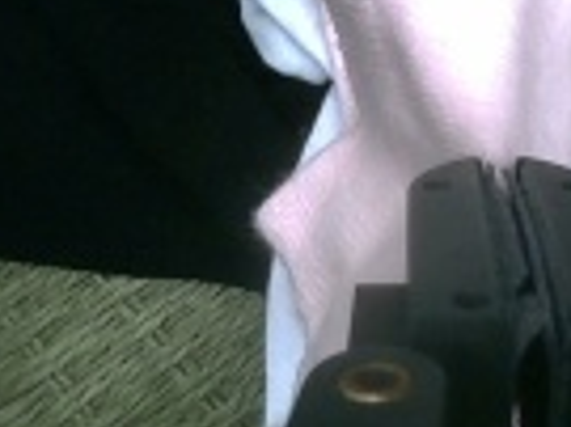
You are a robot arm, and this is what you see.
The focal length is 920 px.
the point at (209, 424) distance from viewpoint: 0.25 metres.
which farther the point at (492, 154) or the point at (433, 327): The point at (492, 154).
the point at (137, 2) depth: 0.23 metres.
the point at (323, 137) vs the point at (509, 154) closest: The point at (509, 154).
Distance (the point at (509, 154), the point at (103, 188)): 0.13 metres.
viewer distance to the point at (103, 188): 0.24 metres.
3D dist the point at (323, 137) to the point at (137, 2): 0.06 metres.
